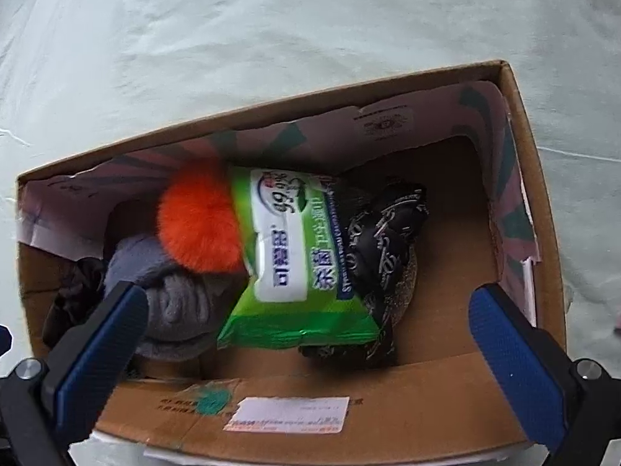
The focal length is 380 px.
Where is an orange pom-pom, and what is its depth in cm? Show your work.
Location: (196, 216)
Endpoints: (188, 166), (205, 272)
Apparent size = √((205 − 188)² + (272 − 166)²) = 107 px
Real size ≈ 6.1 cm
Depth = focal length × real size / apparent size = 380 × 6.1 / 107 = 21.7 cm
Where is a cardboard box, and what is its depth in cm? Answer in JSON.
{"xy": [430, 409], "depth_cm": 15.5}
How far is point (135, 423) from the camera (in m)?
0.18
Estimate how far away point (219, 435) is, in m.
0.16
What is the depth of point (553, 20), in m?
0.21
